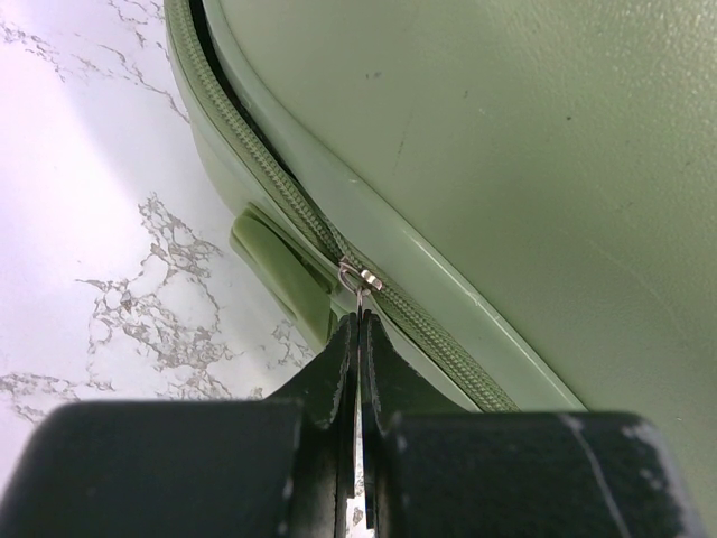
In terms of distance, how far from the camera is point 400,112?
0.113 m

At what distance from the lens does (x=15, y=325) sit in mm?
200

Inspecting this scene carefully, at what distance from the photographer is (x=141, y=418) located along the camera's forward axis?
0.034m

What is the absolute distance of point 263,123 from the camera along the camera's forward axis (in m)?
0.131

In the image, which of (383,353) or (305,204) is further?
(305,204)

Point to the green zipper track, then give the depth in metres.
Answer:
[280,192], 0.136 metres

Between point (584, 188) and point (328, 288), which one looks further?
point (328, 288)

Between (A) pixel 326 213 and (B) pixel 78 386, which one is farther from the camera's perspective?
(B) pixel 78 386

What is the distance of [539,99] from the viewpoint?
98mm

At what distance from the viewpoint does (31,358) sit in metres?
0.199

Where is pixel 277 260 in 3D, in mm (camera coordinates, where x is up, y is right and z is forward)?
(4, -31, 155)

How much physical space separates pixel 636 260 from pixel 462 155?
49mm

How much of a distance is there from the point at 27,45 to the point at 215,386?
20.2 cm

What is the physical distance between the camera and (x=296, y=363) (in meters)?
0.235

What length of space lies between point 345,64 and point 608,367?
4.26 inches

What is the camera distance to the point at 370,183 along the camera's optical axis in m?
0.124

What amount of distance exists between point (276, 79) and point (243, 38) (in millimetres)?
15

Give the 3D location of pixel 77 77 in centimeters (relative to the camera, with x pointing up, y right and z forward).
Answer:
(10.2, -15.2, 23.0)

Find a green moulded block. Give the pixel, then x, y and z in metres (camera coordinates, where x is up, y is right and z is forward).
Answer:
(280, 269), at (0.000, -0.030, 0.154)
